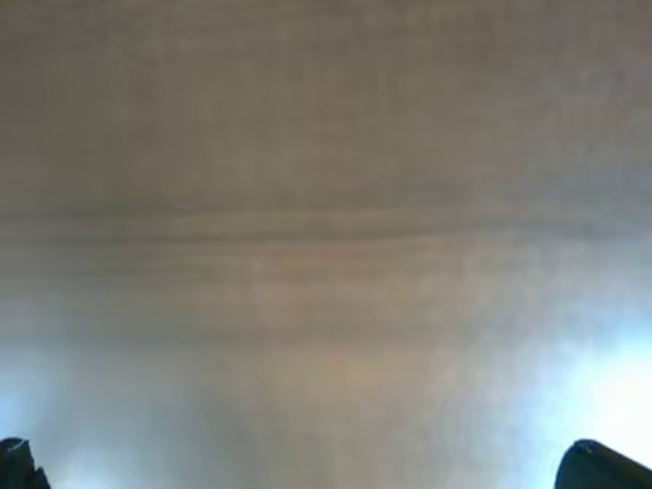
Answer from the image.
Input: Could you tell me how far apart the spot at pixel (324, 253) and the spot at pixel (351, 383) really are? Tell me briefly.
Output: That's roughly 89 mm.
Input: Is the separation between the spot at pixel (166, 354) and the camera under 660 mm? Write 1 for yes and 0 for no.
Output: 1
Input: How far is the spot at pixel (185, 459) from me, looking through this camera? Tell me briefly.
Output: It's about 399 mm away.
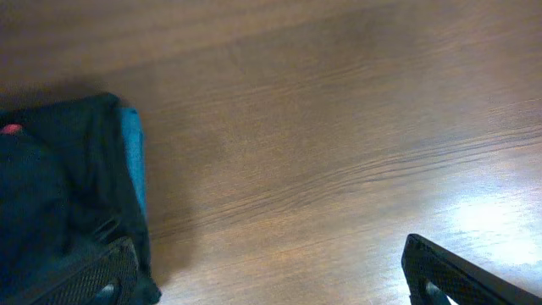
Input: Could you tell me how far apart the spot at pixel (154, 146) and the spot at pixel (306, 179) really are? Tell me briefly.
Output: That's roughly 240 mm.
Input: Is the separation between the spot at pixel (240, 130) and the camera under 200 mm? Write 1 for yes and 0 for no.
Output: 0
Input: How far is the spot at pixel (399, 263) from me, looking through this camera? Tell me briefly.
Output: It's about 430 mm away.
